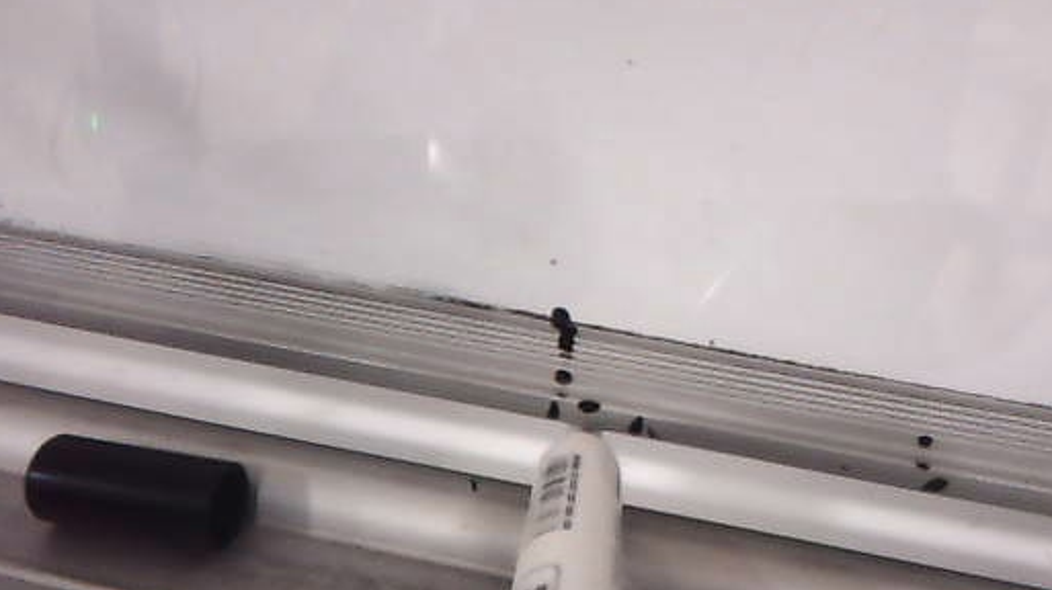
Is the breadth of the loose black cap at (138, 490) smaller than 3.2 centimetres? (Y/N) Y
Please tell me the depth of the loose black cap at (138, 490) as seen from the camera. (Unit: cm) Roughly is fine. ~16 centimetres
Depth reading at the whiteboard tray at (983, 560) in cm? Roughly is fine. ~16 centimetres
